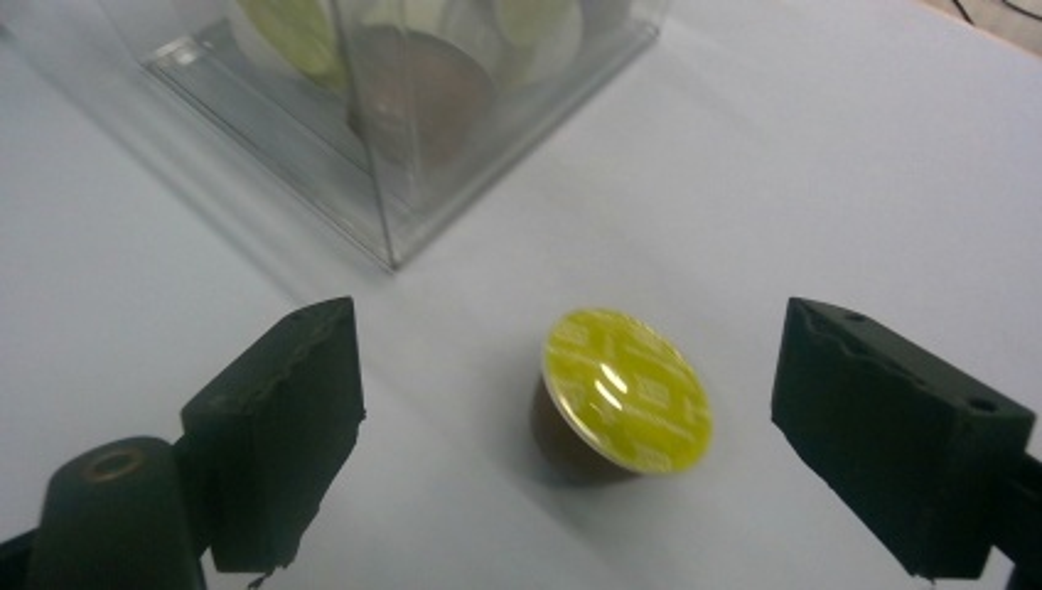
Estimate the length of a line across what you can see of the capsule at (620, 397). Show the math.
Real size ≈ 5.4 cm
Edges: (536, 397), (706, 397)
Size in pixels = 706 - 536 = 170 px
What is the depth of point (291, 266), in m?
0.19
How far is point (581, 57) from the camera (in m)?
0.24
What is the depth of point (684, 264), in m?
0.21
